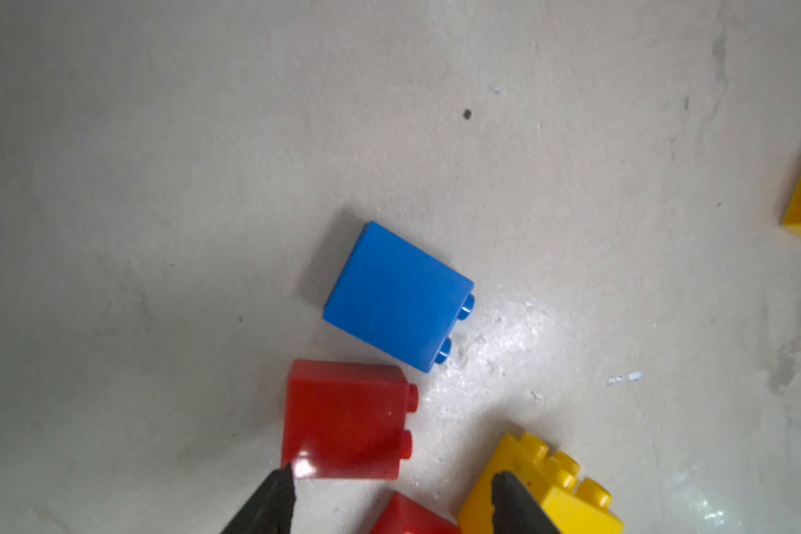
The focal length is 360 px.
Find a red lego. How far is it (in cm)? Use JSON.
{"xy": [347, 438], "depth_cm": 11.2}
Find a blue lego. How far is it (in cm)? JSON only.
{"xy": [399, 299], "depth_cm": 11.0}
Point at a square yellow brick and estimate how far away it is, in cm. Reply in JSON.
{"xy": [576, 504], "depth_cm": 11.0}
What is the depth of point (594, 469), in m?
0.147
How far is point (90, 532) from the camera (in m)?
0.118
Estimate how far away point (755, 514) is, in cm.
16.4
